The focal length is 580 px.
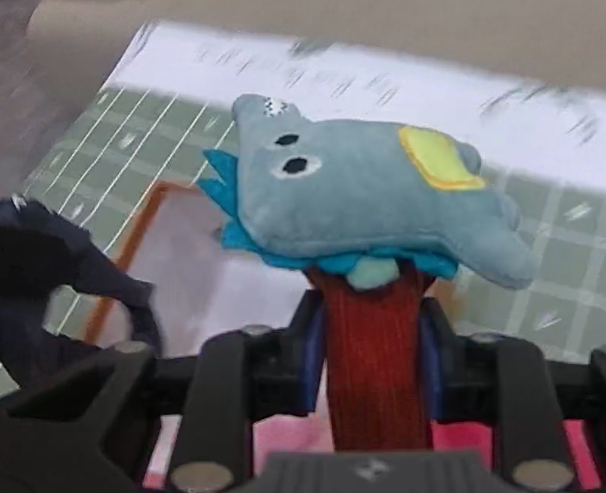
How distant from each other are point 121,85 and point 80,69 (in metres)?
0.267

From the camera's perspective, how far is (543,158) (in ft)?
1.562

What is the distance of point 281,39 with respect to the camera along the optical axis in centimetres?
66.0

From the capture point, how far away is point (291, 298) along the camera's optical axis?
0.476 metres

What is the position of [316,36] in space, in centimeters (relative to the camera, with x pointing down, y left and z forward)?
(-24.4, -1.3, 65.1)

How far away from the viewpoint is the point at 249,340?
0.335 ft

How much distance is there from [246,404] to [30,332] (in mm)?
138

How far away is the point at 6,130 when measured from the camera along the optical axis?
1.441 meters

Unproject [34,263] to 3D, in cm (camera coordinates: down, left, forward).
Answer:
(0.8, 9.3, 18.6)

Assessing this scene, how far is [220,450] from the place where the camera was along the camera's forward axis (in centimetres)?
6.7

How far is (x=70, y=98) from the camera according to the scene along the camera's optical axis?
98.6 centimetres

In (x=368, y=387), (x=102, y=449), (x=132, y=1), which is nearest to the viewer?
(x=102, y=449)

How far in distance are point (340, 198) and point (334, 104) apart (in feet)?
1.526

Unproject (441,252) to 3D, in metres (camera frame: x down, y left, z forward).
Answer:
(0.002, -0.032, 0.133)

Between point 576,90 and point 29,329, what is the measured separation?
0.520m

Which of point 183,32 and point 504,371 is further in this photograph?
point 183,32

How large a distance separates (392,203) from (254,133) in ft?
0.137

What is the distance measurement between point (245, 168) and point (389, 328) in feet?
0.169

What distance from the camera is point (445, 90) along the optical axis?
0.547m

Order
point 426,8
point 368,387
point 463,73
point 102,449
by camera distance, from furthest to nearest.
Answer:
point 426,8, point 463,73, point 368,387, point 102,449

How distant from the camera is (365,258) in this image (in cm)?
13.3

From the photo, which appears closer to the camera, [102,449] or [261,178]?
[102,449]

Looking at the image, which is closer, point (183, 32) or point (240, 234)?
point (240, 234)
